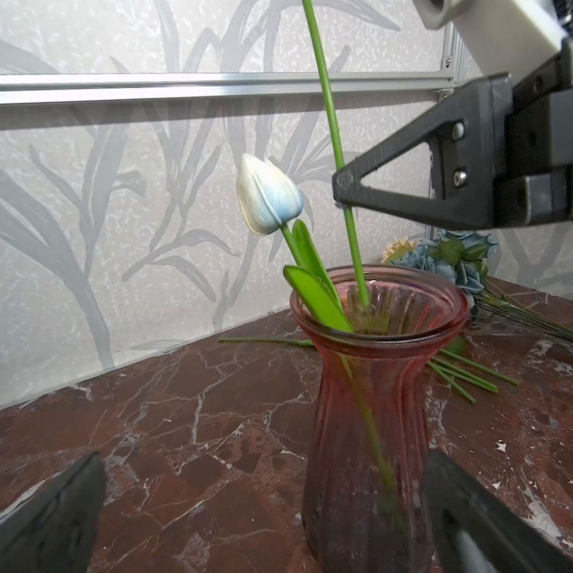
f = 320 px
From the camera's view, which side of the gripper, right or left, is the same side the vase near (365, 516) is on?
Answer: Right
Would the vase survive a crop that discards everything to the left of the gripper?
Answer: Yes
